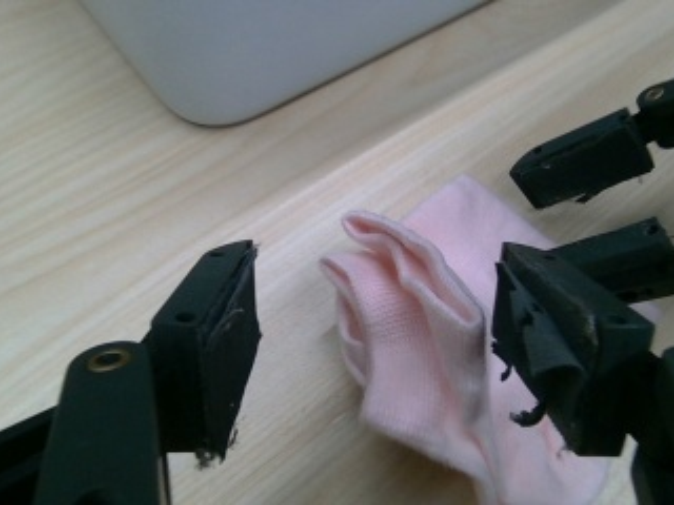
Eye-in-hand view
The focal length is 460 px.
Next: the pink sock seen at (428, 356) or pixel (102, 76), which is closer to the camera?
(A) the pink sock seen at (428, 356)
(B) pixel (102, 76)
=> A
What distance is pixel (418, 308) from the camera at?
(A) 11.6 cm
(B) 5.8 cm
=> A
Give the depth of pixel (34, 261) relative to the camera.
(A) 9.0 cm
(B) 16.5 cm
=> B
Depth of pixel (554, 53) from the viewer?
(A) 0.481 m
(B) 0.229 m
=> B
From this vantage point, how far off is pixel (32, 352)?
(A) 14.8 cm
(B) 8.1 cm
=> A
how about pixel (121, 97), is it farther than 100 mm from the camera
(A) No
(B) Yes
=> B
